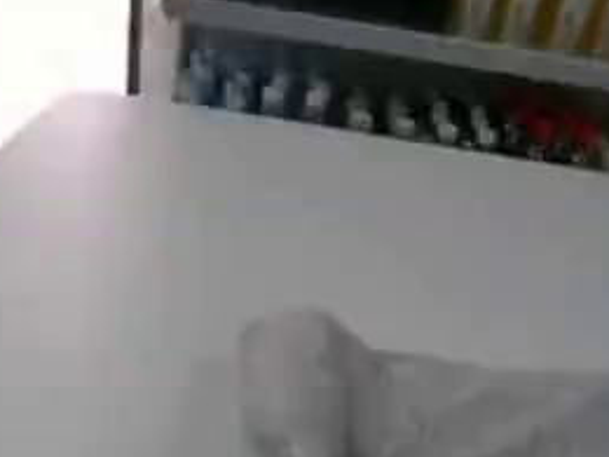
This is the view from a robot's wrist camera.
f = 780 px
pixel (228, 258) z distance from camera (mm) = 363
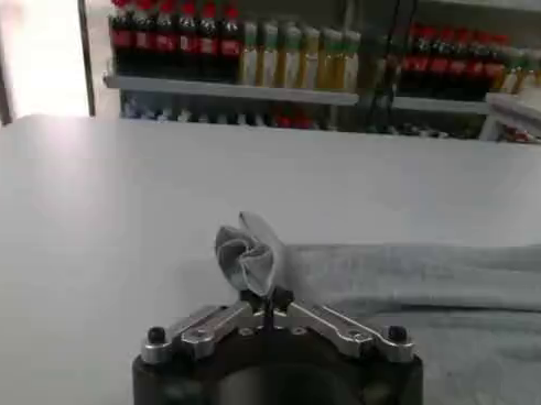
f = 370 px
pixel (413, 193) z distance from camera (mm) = 417
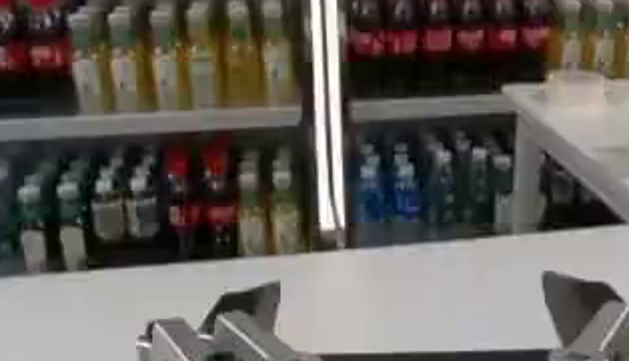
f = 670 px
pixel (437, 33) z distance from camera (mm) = 1334
